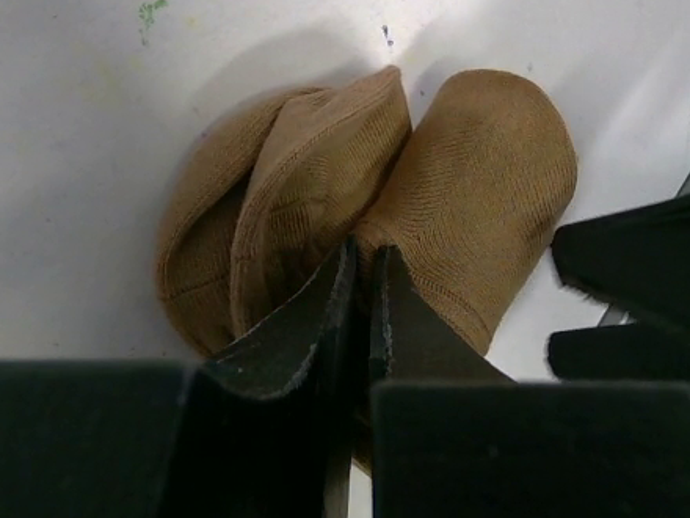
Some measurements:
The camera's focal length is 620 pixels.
Q1. Please estimate the real-world length of the tan-brown sock at <334, 142>, taking its longest visible dimension. In m, please.
A1. Probably 0.067 metres.

